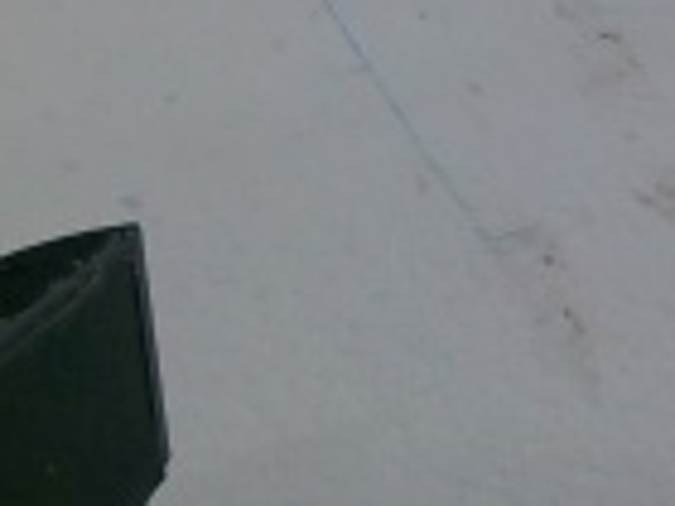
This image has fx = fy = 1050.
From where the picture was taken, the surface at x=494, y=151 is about 235 millimeters away.
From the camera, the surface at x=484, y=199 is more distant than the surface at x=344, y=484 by 40 millimeters.
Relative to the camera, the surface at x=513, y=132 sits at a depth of 238 millimeters.
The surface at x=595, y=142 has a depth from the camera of 236 millimeters.
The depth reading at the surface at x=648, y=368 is 197 millimeters.
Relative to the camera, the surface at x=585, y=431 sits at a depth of 189 millimeters.
